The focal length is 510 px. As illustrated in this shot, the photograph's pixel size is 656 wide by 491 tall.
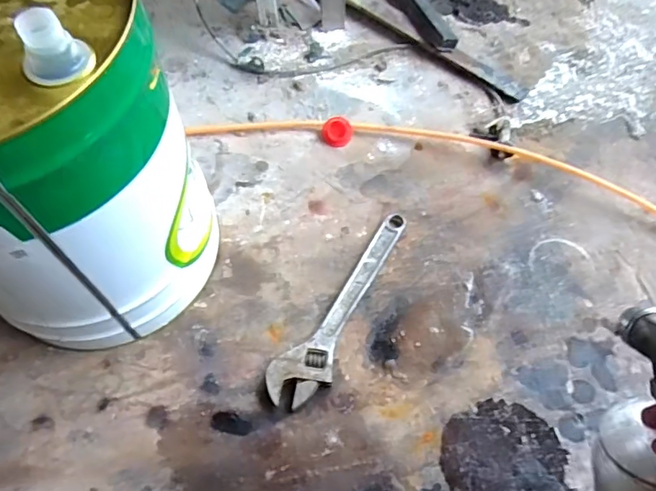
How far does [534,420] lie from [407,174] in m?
0.357

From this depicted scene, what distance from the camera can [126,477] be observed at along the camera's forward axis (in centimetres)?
53.0

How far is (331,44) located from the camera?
2.736 ft

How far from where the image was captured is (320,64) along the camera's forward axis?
81.2 cm

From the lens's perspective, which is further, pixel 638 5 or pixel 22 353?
pixel 638 5

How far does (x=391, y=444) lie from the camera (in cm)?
54.9

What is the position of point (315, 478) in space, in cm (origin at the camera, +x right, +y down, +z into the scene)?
(-1.3, 24.3, 53.2)

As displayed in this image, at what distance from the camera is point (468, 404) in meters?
0.570

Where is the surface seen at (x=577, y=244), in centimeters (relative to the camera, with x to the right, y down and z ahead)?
(33.0, -0.1, 67.6)

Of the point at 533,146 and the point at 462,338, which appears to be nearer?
the point at 462,338

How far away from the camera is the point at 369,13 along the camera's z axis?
844mm

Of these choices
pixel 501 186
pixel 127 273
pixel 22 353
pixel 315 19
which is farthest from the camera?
pixel 315 19

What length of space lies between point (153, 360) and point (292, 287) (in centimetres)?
18.2

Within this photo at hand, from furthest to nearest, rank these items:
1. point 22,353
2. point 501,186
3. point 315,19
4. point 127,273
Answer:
point 315,19
point 501,186
point 22,353
point 127,273

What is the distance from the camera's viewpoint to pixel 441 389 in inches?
22.77

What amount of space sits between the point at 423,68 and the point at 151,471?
26.86 inches

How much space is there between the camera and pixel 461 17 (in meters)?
0.888

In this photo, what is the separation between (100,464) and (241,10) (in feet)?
2.312

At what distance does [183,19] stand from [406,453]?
74.2 centimetres

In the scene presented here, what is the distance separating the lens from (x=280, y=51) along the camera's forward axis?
82.1 cm

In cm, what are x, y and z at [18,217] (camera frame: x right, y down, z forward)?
(-22.0, -2.0, 36.4)

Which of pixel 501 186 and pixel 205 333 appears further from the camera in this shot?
pixel 501 186

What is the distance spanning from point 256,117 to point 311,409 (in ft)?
1.410
